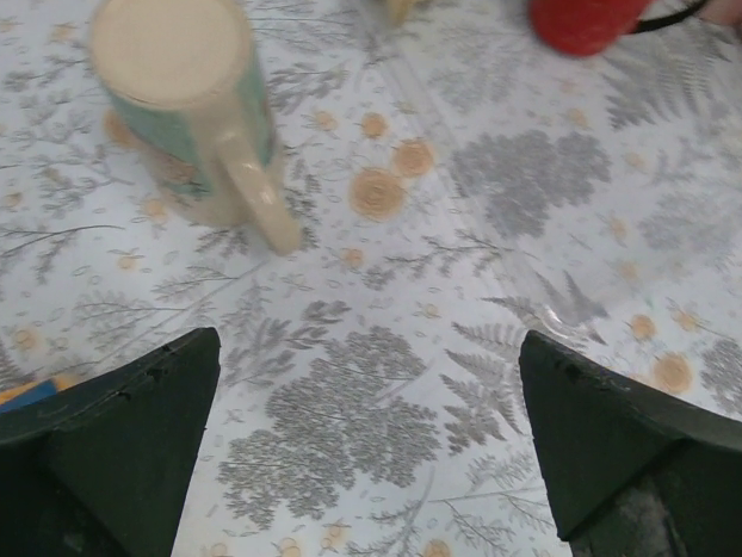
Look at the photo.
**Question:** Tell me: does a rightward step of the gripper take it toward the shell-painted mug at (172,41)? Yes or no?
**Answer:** No

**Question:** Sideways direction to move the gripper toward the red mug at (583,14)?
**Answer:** right

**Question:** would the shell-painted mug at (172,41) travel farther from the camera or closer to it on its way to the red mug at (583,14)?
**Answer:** farther

